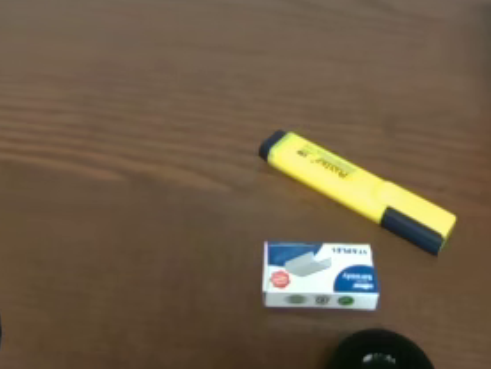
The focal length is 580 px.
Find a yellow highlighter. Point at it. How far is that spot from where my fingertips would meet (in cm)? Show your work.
Where the fingertips would meet: pixel (252, 307), depth ≈ 9.5 cm
Yellow highlighter: pixel (389, 206), depth ≈ 30.6 cm
Forward = object depth - fingertip depth = 30.6 - 9.5 = 21.1 cm
Right of the fingertips ≈ 7.0 cm
Down from the fingertips ≈ 2.1 cm
Distance = √(forward² + right² + down²) = √(21.1² + 7.0² + 2.1²) = 22.3 cm
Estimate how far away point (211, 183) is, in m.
0.335
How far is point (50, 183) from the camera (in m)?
0.331
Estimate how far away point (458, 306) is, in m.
0.275
